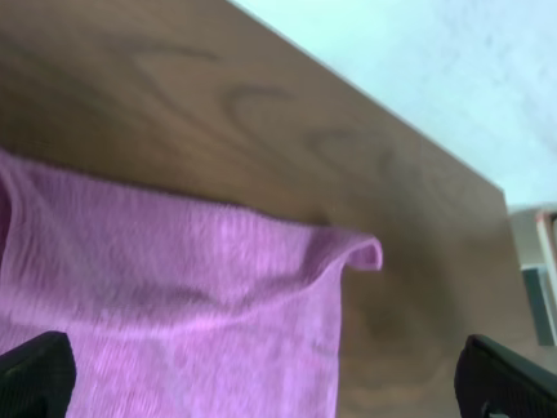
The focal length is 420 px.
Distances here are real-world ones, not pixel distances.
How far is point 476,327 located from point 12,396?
65.1 centimetres

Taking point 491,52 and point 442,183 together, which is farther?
point 442,183

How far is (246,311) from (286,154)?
148mm

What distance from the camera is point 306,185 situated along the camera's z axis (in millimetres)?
380

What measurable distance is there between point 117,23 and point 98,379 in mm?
215

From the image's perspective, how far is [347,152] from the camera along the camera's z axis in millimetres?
453

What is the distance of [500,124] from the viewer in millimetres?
687

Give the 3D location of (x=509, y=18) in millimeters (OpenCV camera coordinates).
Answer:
(254, -209, 466)

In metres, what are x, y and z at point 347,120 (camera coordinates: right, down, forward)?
(0.076, -0.099, 0.471)

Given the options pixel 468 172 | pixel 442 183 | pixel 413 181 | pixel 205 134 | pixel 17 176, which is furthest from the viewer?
pixel 468 172

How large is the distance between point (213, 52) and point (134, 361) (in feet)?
0.77

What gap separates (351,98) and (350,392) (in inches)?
12.44

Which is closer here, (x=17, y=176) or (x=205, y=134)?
(x=17, y=176)

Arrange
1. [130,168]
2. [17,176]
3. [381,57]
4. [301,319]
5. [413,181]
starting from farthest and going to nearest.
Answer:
[413,181], [381,57], [301,319], [130,168], [17,176]

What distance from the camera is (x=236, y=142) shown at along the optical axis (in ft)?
1.06

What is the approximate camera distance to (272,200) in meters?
0.34

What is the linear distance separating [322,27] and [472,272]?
1.454ft

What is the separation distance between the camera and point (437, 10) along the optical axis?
0.44 meters

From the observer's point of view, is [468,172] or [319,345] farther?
[468,172]

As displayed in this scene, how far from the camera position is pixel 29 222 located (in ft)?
0.55

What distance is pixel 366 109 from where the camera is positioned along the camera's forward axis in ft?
1.69

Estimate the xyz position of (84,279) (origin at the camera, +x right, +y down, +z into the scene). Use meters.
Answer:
(-0.092, 0.033, 0.195)

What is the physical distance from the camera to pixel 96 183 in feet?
0.73
